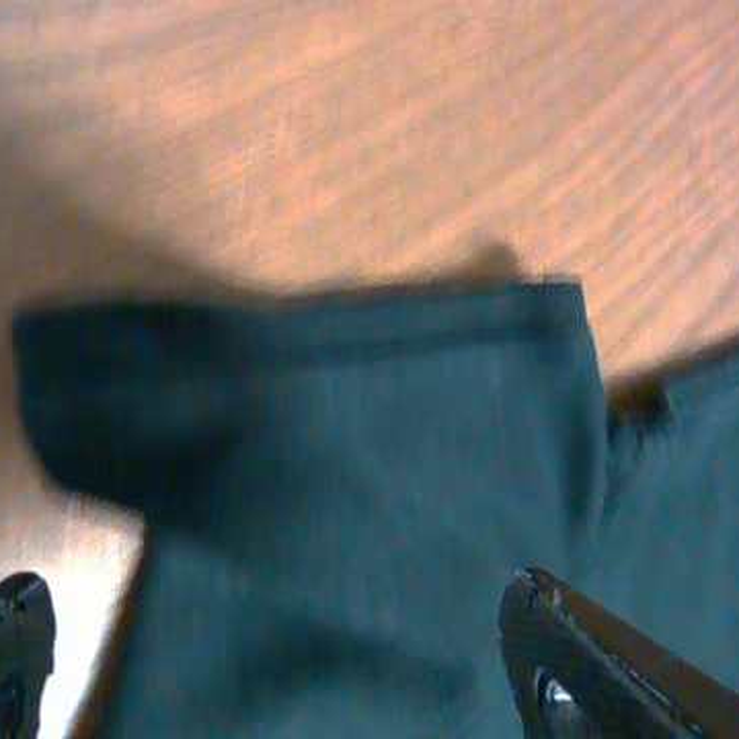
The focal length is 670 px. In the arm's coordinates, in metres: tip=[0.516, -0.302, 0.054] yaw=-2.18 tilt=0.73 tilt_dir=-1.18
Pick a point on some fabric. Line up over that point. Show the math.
Fabric: at (368, 452)
Where the gripper would land: (164, 557)
Gap right in the image ~ 0.051 m
Gap up in the image ~ 0.023 m
Image right, in the arm's axes = (cos(yaw), sin(yaw)) = (cos(-2.18), sin(-2.18)) = (-0.572, -0.820)
Image up, in the arm's axes = (-sin(yaw), cos(yaw)) = (0.820, -0.572)
Move = gap right * image right + gap up * image up = 0.051 * (-0.572, -0.820) + 0.023 * (0.820, -0.572) = (-0.010, -0.055) m
Goal = tip + move = (0.516, -0.302) + (-0.010, -0.055) = (0.506, -0.357) m
Distance to move = sqrt((-0.010)**2 + (-0.055)**2) = 0.056 m
Lined up before moving (within 0.02 m)? 0.056 >= 0.02, so no
